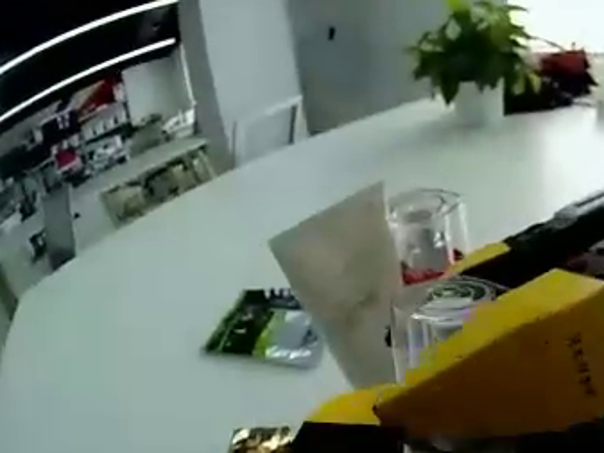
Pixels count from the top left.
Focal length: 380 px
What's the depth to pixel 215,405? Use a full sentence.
Seen from the camera, pixel 215,405 lies at a depth of 33.3cm.
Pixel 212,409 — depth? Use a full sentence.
Pixel 212,409 is at a depth of 33.0cm.
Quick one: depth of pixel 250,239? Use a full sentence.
The distance between the lens and pixel 250,239 is 65.7cm.
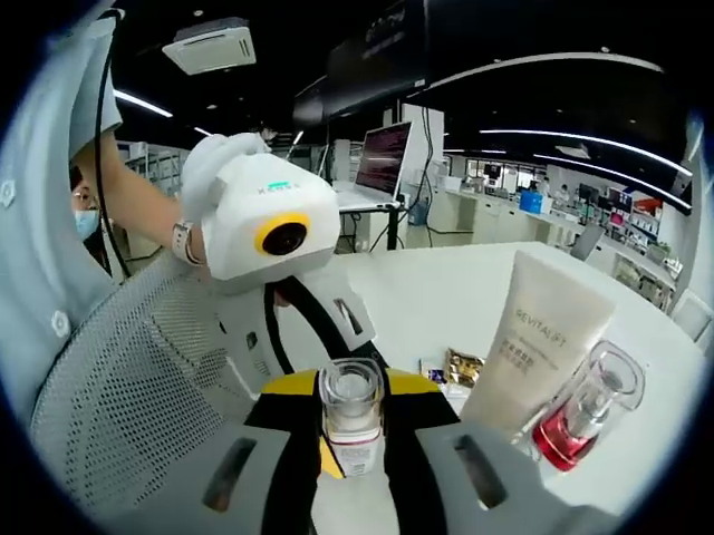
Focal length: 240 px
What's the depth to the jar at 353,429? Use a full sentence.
Seen from the camera, the jar at 353,429 lies at a depth of 8.3cm.
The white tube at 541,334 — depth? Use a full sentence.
The white tube at 541,334 is at a depth of 7.9cm.
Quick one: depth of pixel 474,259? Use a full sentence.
The distance between the lens and pixel 474,259 is 61.4cm.
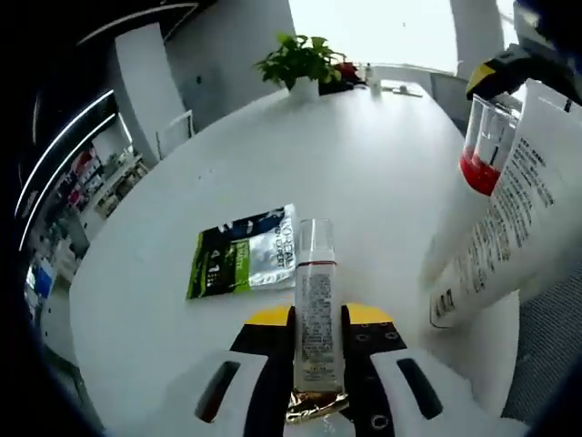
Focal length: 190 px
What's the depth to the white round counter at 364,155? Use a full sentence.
Seen from the camera, the white round counter at 364,155 lies at a depth of 33.5cm.
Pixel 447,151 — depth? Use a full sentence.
Pixel 447,151 is at a depth of 31.2cm.
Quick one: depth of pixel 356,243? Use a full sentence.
The distance between the lens and pixel 356,243 is 21.0cm.
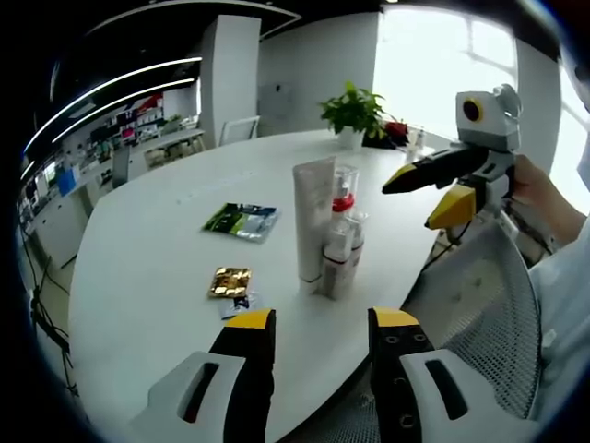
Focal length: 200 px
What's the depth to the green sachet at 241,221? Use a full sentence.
Seen from the camera, the green sachet at 241,221 lies at a depth of 40.0cm.
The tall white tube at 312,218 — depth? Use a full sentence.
The tall white tube at 312,218 is at a depth of 19.6cm.
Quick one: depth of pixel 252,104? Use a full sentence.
The distance between the lens and pixel 252,104 is 228.1cm.
